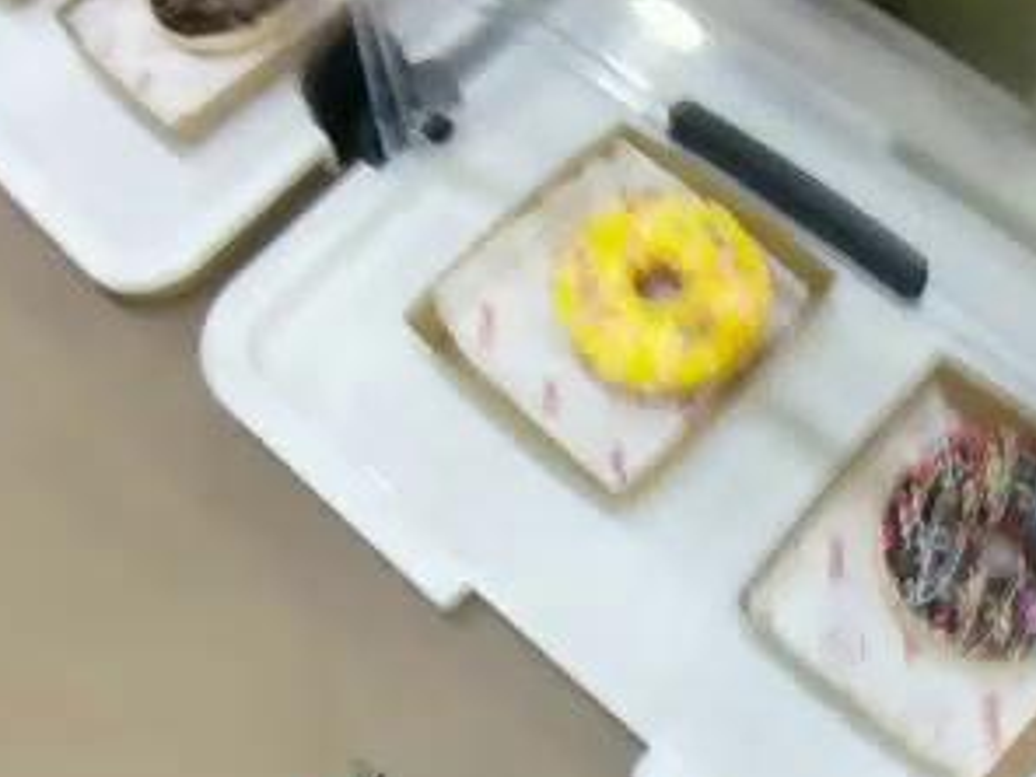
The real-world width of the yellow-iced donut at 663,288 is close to 8.9 cm.
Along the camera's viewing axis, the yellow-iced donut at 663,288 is 56.3 cm out.
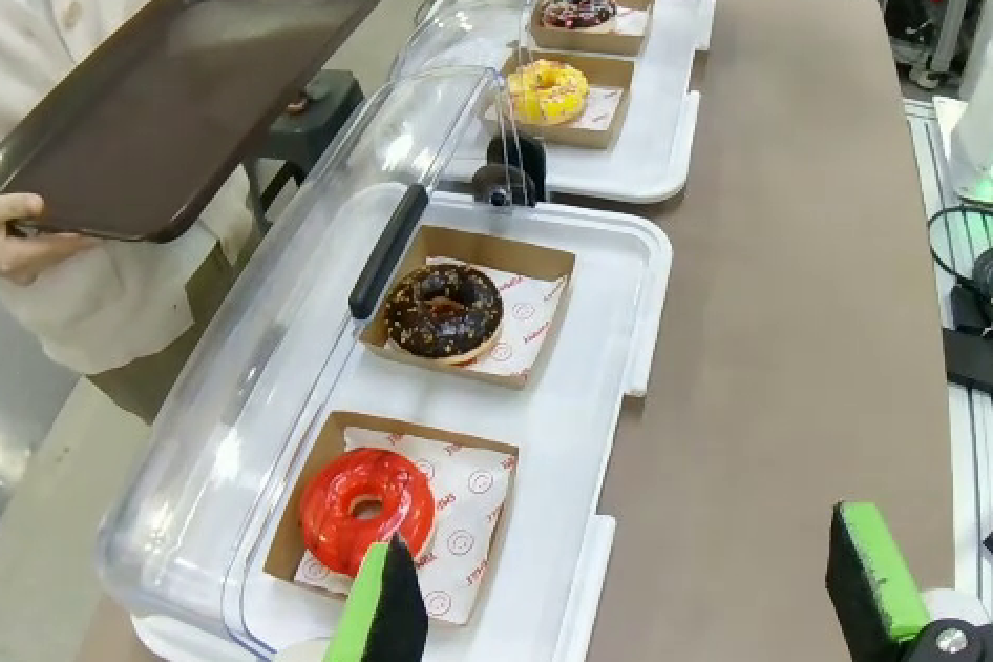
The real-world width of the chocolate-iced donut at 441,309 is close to 8.8 cm.
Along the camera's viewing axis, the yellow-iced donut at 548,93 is 74.9 cm out.
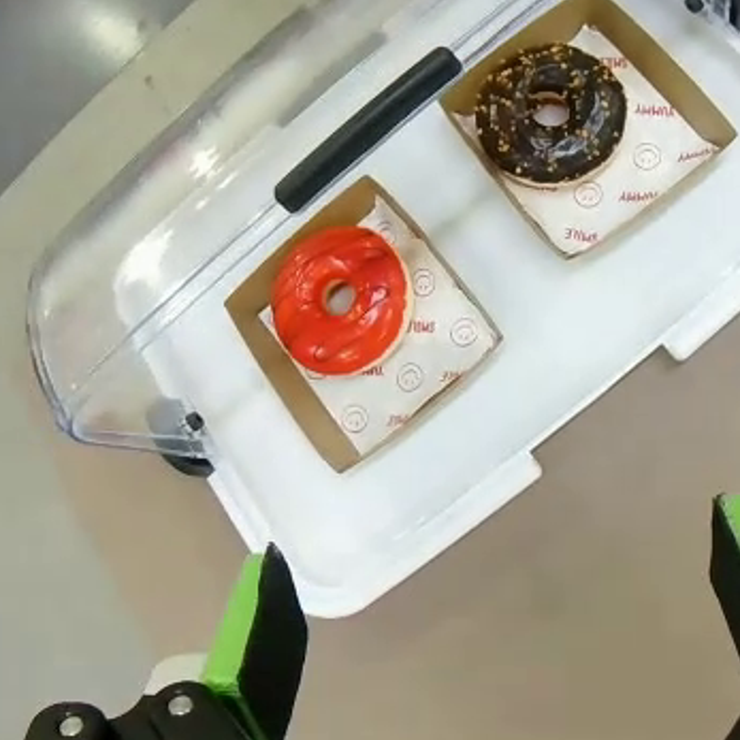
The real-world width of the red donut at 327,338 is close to 8.5 cm.
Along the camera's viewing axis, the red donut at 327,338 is 45.2 cm out.
